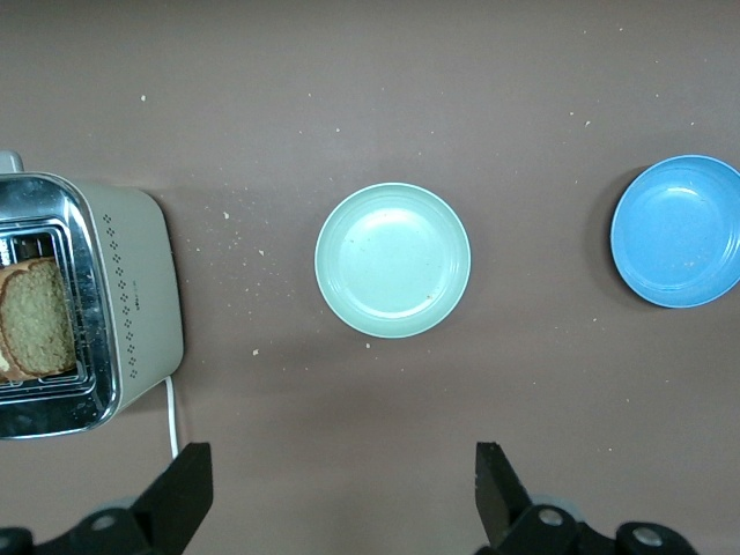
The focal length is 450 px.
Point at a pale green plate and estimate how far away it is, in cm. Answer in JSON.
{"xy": [393, 260], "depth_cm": 58.9}
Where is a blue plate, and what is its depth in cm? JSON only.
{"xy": [678, 231], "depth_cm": 58.8}
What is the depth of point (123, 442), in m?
0.613
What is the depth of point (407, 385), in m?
0.615
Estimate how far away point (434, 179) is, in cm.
58.3
